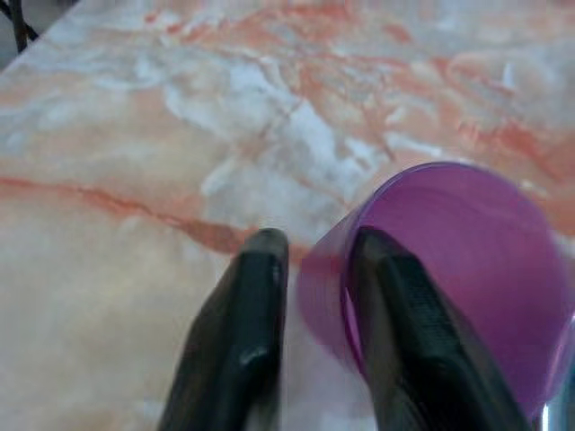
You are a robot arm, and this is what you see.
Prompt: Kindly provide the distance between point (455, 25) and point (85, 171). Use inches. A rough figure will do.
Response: Straight line: 12 in.

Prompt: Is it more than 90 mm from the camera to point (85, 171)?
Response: Yes

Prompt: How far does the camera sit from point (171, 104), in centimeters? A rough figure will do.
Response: 24 cm.

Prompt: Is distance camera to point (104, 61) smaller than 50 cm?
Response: Yes

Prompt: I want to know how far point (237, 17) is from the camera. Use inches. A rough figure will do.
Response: The depth is 11 in.

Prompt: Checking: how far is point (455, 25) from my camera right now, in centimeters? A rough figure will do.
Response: Point (455, 25) sits about 31 cm away.

